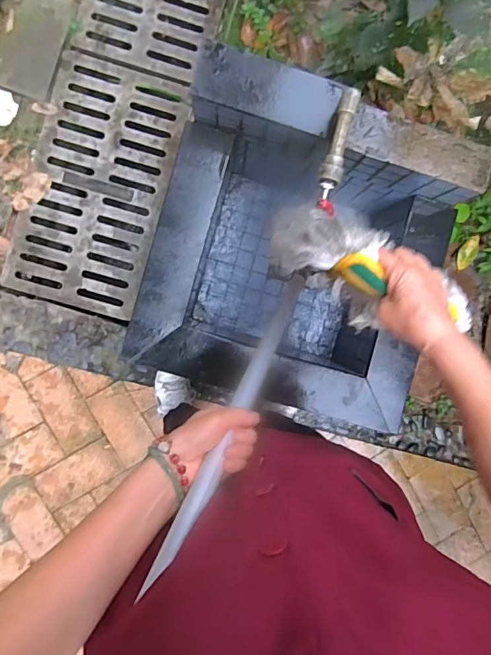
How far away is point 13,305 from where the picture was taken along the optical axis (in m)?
1.27

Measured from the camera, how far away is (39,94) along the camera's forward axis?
4.085 ft

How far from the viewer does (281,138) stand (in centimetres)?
89.8

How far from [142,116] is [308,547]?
1.25 m

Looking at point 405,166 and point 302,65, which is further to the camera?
point 302,65

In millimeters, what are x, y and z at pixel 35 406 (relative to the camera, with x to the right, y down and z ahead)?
(-567, 213, 1282)

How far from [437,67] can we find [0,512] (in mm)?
1742

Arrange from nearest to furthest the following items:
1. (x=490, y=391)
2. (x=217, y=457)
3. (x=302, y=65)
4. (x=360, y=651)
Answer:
(x=360, y=651), (x=490, y=391), (x=217, y=457), (x=302, y=65)

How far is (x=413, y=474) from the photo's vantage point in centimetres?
140.6

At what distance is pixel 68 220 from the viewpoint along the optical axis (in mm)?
1284

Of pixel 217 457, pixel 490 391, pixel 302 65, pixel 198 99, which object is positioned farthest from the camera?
pixel 302 65

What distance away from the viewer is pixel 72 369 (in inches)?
50.71

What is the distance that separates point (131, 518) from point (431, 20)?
3.207 ft

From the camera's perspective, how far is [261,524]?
32.1 cm

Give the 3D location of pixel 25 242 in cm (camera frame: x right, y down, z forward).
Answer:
(-60.2, -23.6, 127.8)

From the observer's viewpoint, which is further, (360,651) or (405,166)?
(405,166)

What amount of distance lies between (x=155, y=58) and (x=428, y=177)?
849 mm

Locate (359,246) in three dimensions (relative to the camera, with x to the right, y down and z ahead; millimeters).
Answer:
(120, -86, 466)

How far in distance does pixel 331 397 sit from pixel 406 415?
493 mm

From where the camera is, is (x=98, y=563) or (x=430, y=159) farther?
(x=430, y=159)

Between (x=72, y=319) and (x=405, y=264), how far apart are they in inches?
41.19

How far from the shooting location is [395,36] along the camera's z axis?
0.80 metres

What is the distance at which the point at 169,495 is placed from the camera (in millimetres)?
435
